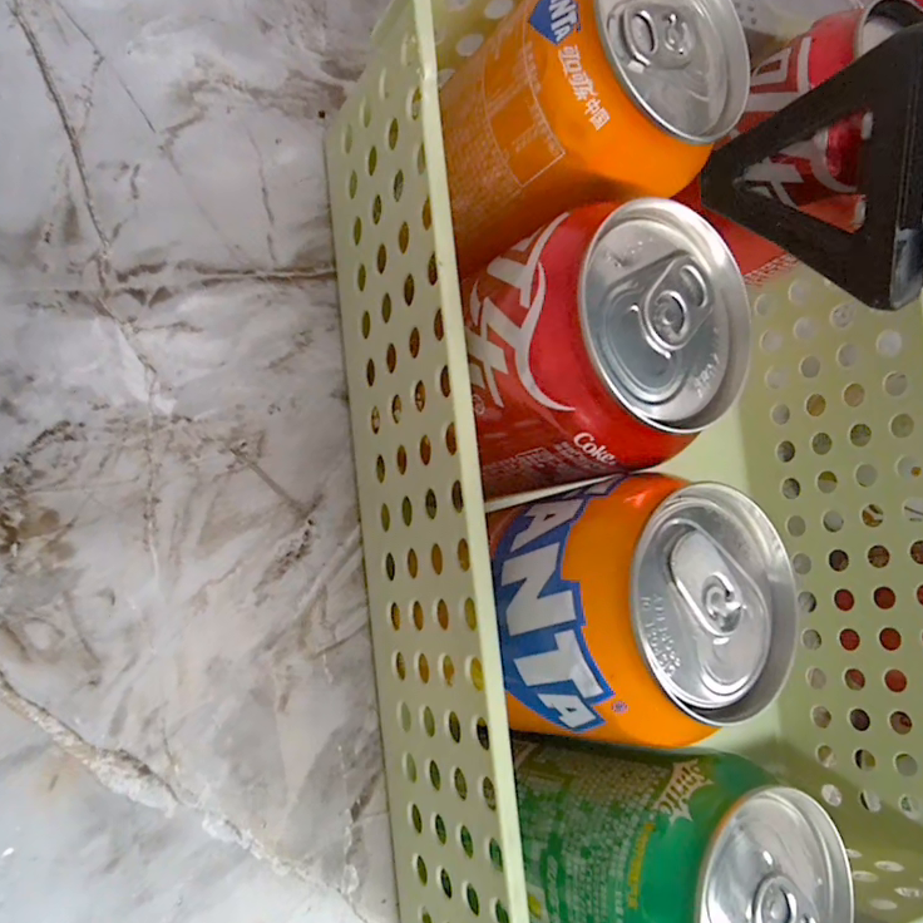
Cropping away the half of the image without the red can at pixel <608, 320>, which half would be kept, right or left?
right

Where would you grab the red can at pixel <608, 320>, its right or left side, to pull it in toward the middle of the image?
left

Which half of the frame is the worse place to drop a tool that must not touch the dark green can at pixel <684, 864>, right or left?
right

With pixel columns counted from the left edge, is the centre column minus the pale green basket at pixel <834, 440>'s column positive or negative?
negative

